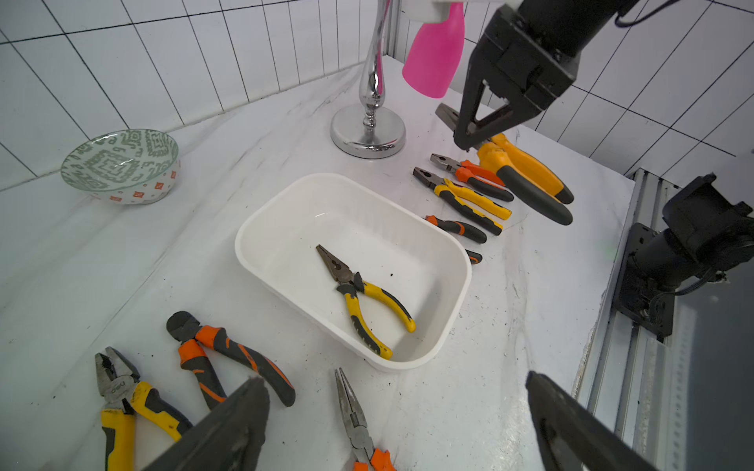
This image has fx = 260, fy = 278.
In the left-right direction, the yellow-handled pliers @ <349, 280> are displaced from the claw by 2 inches to the left.
The approach depth from the fingertips to the yellow-handled pliers @ <349, 280> is about 8 inches.
